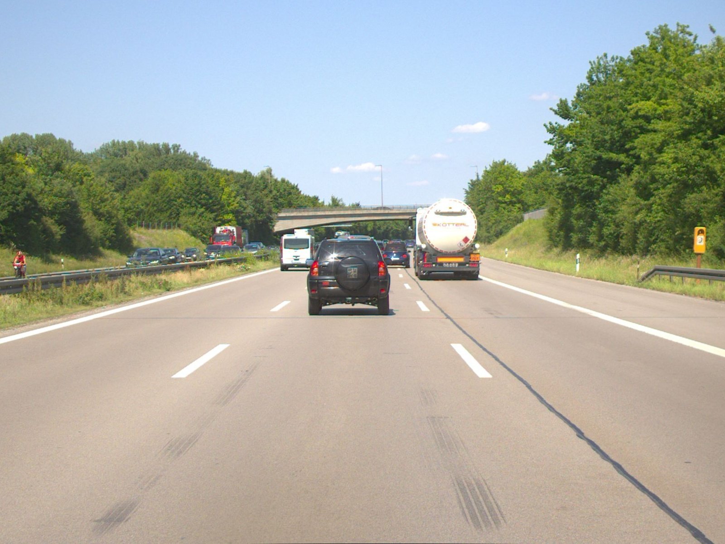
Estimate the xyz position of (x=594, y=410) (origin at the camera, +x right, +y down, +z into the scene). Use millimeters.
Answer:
(2156, 1282, 14401)

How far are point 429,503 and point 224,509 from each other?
1.21m

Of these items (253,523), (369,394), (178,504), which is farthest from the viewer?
(369,394)

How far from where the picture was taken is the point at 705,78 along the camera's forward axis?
65933 millimetres

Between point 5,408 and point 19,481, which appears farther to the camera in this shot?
point 5,408

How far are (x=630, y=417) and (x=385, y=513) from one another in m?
5.57

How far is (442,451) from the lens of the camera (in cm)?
1142

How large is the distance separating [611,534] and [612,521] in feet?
1.43

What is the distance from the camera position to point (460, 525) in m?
8.46

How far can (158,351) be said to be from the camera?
2215cm

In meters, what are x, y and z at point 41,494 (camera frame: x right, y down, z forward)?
(-1.96, 1.35, 9.52)

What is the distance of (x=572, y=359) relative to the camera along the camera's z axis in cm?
2074

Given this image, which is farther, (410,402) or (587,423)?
(410,402)

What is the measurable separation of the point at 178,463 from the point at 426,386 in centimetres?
617

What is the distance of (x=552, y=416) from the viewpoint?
45.6 ft

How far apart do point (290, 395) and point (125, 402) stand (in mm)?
1679

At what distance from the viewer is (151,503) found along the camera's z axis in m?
9.17

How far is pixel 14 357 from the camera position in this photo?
69.4 ft

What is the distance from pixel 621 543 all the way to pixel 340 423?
546 cm

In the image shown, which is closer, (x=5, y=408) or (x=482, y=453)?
(x=482, y=453)

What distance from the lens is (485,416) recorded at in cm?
1388

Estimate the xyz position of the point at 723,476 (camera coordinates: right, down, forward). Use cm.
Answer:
(240, 135, 1032)

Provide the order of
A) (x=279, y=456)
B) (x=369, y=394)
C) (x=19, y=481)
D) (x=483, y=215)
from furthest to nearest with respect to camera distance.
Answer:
(x=483, y=215) > (x=369, y=394) > (x=279, y=456) > (x=19, y=481)
